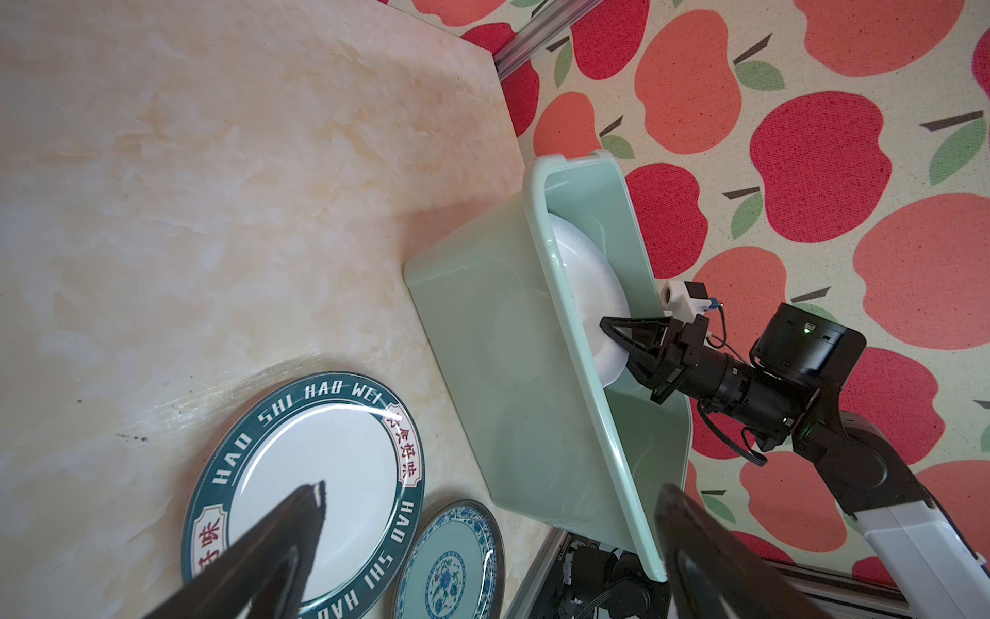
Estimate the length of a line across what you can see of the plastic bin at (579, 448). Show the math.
True size ~ 30.2 cm
Edges: (506, 202), (607, 543)
Size in the image = sqrt((607 - 506)**2 + (543 - 202)**2) = 356 px
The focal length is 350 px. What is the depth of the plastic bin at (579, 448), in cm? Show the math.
Depth = focal length * true size / size in the image = 350 * 30.2 / 356 = 29.7 cm
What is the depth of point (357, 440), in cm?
31.1
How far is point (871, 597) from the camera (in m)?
0.560
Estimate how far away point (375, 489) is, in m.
0.315
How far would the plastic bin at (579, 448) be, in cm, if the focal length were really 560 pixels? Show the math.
Depth = focal length * true size / size in the image = 560 * 30.2 / 356 = 47.5 cm
